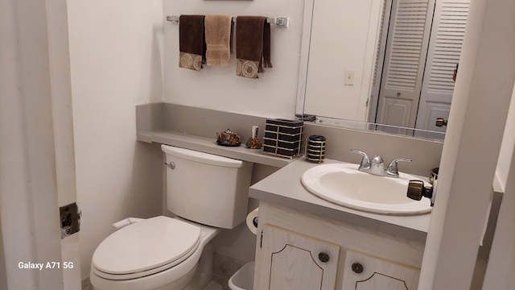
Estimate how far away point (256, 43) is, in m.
1.68
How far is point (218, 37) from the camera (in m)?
1.75
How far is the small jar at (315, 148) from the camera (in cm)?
156.6
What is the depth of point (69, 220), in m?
0.65
